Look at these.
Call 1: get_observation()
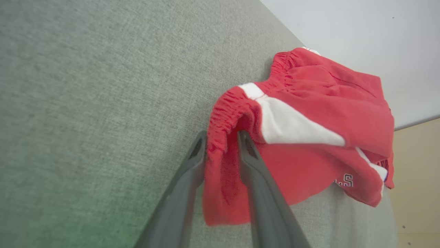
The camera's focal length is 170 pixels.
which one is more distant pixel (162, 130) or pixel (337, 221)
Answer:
pixel (337, 221)
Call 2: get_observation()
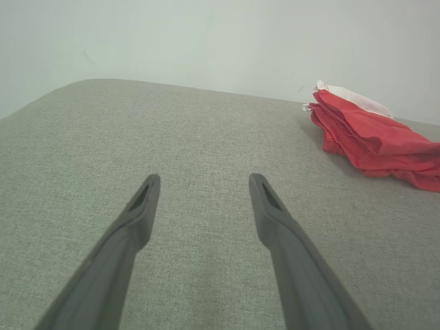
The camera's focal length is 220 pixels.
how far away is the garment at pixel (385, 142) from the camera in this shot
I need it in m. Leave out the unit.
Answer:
0.242
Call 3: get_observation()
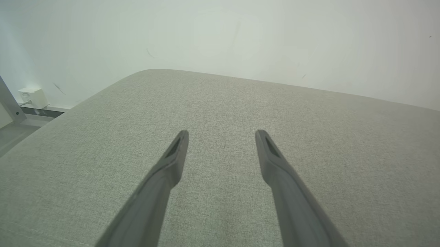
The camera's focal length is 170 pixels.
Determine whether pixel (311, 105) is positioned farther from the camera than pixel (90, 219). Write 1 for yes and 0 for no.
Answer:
1
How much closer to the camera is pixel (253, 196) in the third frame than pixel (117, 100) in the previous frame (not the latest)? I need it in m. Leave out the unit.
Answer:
0.176
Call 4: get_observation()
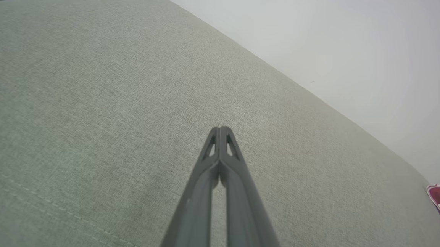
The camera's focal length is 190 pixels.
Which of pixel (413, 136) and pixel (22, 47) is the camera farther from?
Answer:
pixel (413, 136)
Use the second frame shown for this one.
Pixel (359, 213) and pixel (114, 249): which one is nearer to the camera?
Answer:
pixel (114, 249)
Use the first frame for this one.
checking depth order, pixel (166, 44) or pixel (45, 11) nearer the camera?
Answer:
pixel (45, 11)
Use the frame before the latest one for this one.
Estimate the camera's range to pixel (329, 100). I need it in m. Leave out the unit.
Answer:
0.400
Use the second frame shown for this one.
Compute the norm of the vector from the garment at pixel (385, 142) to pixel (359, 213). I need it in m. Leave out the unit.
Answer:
0.080
